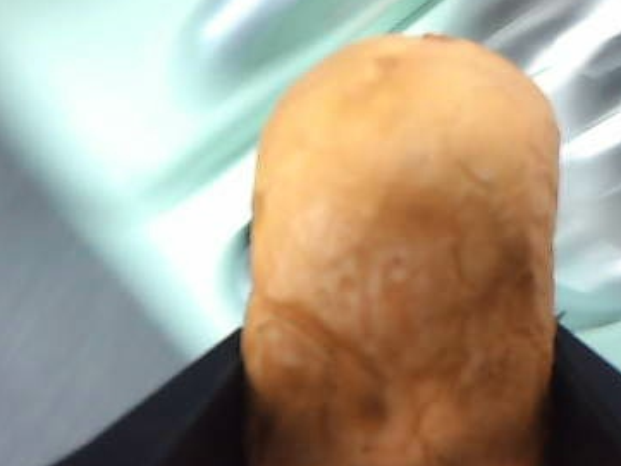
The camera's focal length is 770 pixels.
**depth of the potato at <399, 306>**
about 4 inches

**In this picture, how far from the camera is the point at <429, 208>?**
about 4 inches

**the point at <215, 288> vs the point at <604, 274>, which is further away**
the point at <215, 288>

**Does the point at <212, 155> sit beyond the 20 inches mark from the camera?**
no

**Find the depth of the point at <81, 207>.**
about 14 inches

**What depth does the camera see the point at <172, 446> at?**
about 4 inches

